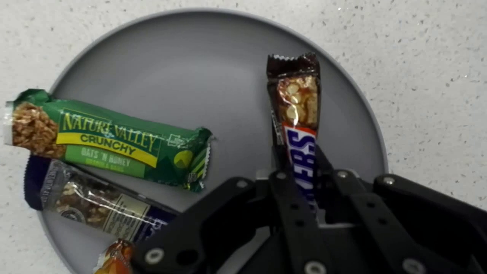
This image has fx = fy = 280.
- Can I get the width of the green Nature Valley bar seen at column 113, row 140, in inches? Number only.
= 1.6
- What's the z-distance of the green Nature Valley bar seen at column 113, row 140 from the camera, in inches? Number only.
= 7.2
